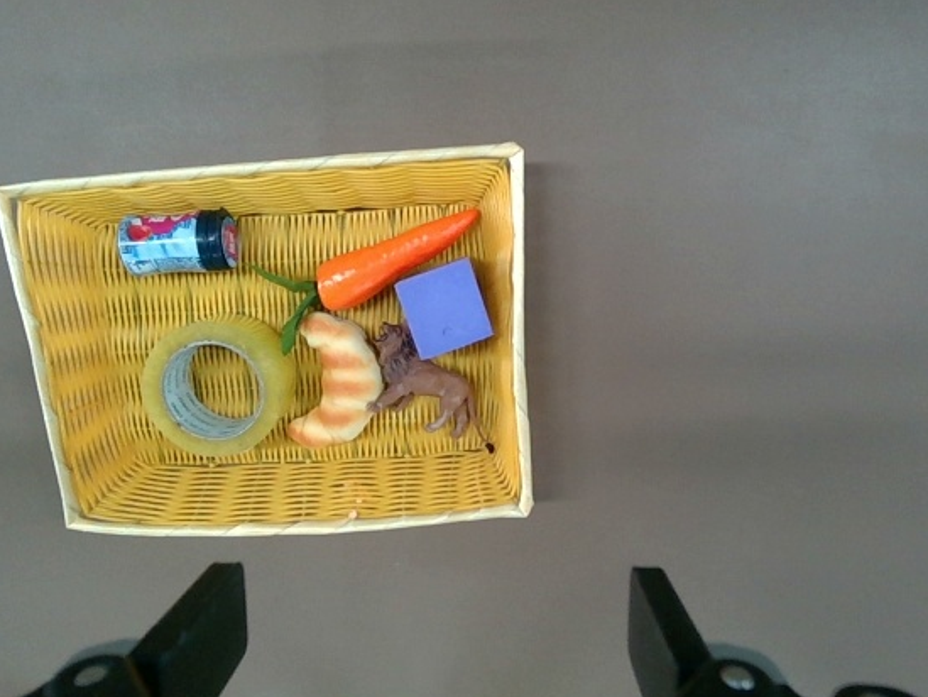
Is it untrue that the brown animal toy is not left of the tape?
no

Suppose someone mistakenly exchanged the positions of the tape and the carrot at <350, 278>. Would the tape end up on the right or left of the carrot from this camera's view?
right

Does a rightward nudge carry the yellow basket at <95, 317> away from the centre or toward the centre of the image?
toward the centre

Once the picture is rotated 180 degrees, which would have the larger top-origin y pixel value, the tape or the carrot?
the carrot

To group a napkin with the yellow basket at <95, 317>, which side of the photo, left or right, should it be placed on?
left

